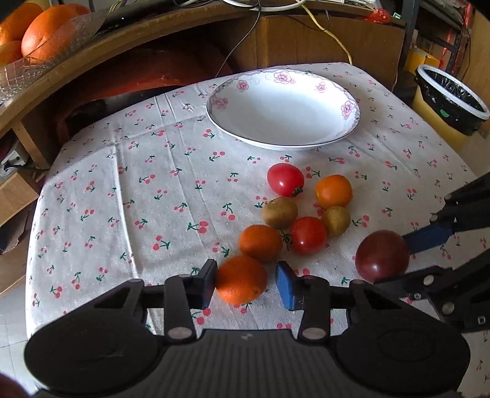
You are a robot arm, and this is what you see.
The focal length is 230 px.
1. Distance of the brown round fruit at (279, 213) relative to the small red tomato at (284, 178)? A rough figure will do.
About 34 millimeters.
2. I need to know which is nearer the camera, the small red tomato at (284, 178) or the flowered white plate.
The small red tomato.
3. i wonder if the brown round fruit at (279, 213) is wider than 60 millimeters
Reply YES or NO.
NO.
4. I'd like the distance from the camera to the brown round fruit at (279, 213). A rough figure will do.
About 175 millimeters.
